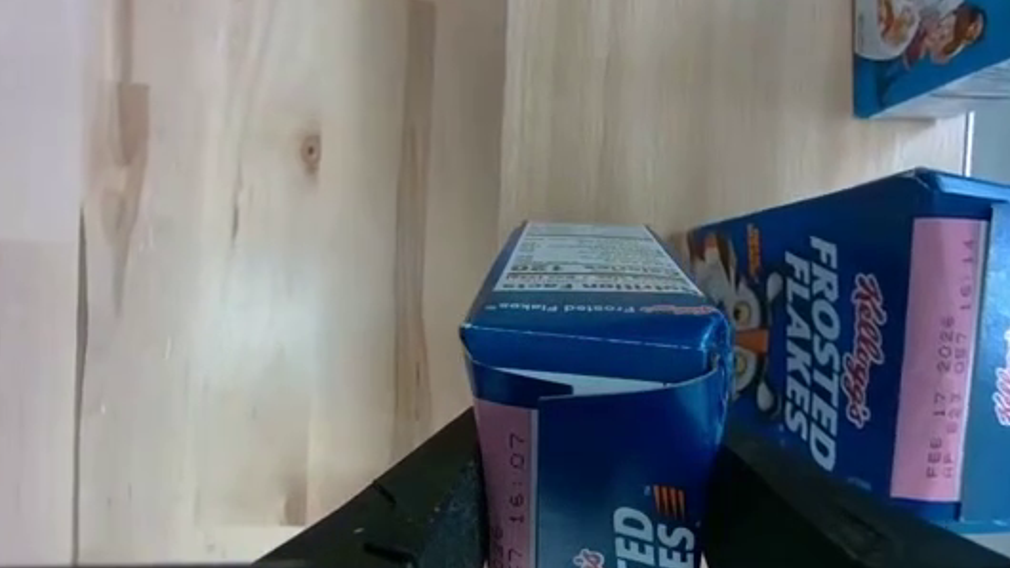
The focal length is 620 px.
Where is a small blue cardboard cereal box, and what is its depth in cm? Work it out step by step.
Pixel: (597, 334)
Opposite edges: (483, 451), (715, 451)
Span in the image = 715 - 483 = 232 px
Real span ≈ 3.2 cm
Distance from the camera = focal length · real span / span in the image = 620 · 3.2 / 232 = 8.6 cm
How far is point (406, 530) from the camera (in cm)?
6.3
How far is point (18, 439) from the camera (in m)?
0.235
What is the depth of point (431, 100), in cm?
25.9
